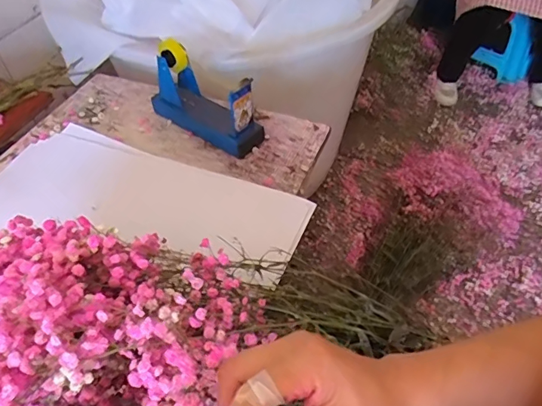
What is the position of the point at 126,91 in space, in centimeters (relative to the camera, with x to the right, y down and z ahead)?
(-27.4, -21.1, 88.5)

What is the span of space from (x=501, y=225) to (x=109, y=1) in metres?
1.180

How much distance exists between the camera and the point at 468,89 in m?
1.983

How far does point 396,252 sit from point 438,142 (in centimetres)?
64.6

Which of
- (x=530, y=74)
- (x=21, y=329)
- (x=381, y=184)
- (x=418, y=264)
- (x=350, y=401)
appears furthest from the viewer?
(x=530, y=74)

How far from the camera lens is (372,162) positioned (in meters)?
1.658

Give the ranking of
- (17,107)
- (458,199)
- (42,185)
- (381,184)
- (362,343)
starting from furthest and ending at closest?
(381,184) > (458,199) > (17,107) > (42,185) > (362,343)

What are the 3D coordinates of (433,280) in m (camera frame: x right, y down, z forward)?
(0.441, 0.211, 1.265)

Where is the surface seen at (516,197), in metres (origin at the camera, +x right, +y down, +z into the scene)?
(0.801, -0.019, 1.523)

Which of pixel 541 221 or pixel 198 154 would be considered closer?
pixel 198 154

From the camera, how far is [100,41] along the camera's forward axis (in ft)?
3.176

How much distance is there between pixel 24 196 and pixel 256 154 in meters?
0.354

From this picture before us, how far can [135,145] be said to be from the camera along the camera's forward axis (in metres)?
0.767

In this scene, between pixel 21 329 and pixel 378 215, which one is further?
pixel 378 215

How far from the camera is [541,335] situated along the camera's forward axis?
1.141 ft

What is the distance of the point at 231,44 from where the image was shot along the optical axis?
923 mm

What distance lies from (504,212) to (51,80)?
4.074ft

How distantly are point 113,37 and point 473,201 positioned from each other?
107.5 cm

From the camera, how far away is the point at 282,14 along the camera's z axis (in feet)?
3.555

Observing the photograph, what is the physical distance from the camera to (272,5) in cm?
107.8

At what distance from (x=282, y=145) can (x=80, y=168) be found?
0.320 meters

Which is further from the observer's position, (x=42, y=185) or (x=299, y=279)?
(x=299, y=279)

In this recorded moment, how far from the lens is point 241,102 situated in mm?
694
